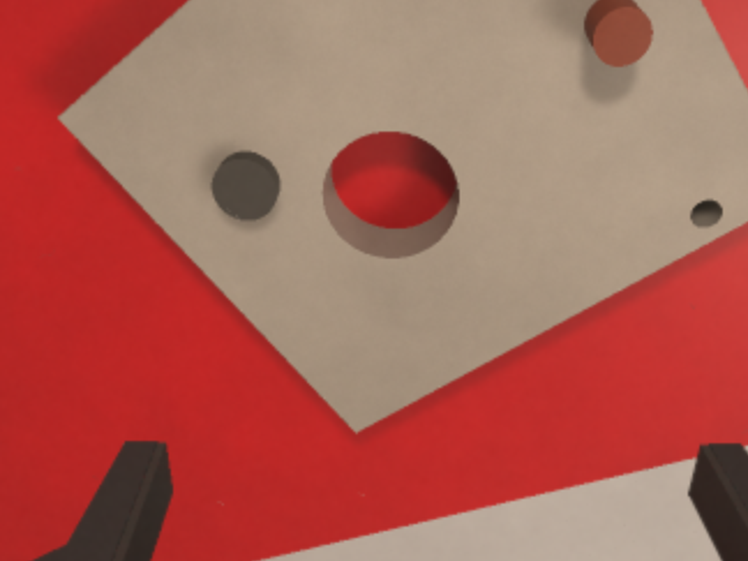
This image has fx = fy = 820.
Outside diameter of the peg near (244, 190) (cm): 2
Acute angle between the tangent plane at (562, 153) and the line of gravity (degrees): 90
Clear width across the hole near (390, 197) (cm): 5
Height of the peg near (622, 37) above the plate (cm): 2
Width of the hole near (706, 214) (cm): 1
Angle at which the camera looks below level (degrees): 60
